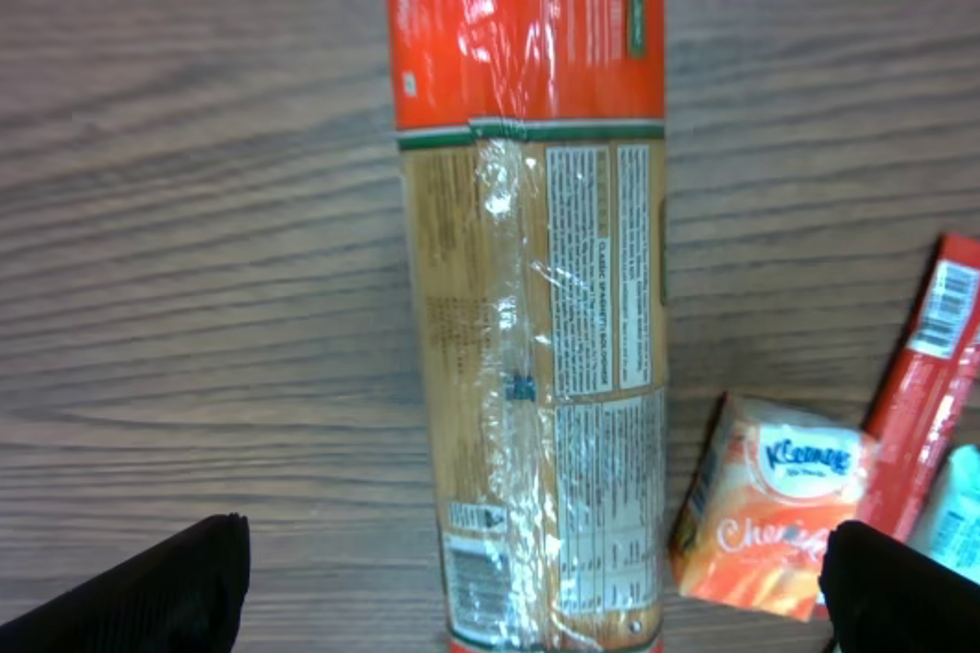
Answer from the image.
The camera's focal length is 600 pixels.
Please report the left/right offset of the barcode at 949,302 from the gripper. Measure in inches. 5.6 inches right or so.
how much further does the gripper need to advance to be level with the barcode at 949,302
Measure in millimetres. 122 millimetres ahead.
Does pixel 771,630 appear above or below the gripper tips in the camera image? Pixel 771,630 appears below the gripper tips in the camera image.
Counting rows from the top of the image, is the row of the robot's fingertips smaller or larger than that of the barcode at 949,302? The row number is larger for the robot's fingertips.
